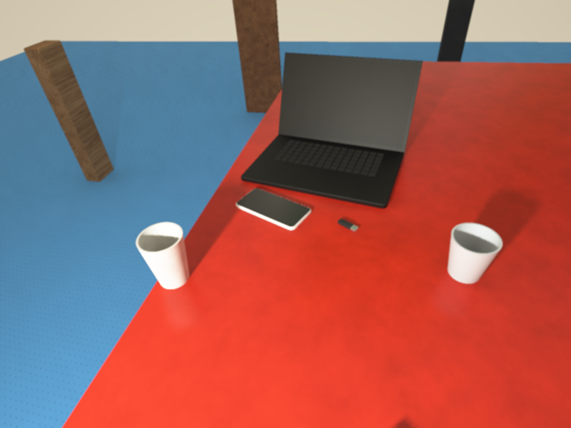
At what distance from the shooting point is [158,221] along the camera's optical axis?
1920mm

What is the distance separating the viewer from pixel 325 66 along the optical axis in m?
0.958

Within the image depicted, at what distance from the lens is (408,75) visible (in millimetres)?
888

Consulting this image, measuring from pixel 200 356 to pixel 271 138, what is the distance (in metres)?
0.688

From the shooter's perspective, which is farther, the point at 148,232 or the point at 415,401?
the point at 148,232

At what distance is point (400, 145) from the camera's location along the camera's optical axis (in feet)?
3.081

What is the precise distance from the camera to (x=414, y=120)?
110.2cm

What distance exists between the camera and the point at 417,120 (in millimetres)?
1104

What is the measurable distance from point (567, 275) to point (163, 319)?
2.240 ft

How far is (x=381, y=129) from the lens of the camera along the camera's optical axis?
0.946 meters

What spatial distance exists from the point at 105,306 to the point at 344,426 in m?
1.334

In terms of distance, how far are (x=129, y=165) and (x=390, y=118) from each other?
1.947 m

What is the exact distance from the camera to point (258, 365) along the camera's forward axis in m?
0.526

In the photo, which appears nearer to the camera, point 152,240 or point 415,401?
point 415,401

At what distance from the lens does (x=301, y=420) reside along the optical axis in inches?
18.33

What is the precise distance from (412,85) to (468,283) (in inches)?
20.10

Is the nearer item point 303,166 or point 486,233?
point 486,233

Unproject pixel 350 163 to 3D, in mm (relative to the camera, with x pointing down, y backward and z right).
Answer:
(-126, -910, 163)

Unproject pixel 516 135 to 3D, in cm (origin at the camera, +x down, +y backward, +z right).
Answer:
(-21.4, -99.7, 63.2)

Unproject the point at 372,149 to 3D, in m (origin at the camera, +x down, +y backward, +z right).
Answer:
(-0.170, -0.961, 0.229)

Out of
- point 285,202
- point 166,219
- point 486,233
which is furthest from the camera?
point 166,219

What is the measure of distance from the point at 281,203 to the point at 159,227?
0.277m

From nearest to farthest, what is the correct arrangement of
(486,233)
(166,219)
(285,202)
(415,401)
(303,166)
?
(415,401)
(486,233)
(285,202)
(303,166)
(166,219)
